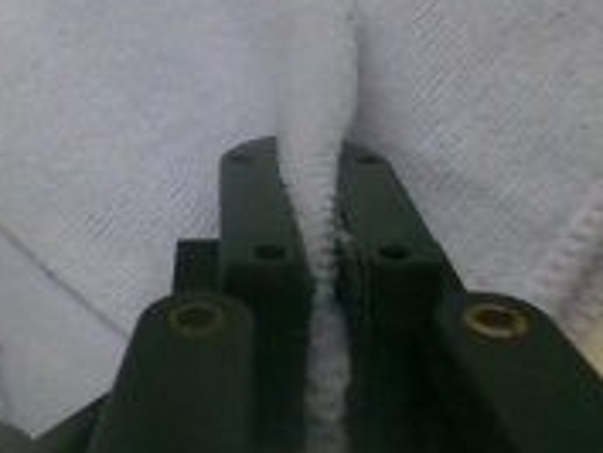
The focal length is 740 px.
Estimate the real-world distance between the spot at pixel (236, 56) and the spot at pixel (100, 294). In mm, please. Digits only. 46
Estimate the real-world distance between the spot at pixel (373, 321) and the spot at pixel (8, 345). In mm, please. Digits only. 65
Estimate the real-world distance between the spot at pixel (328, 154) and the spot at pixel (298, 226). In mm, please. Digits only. 16
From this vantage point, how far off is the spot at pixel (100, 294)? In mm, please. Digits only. 113
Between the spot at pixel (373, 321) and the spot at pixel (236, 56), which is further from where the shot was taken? spot at pixel (236, 56)
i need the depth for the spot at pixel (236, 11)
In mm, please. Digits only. 128
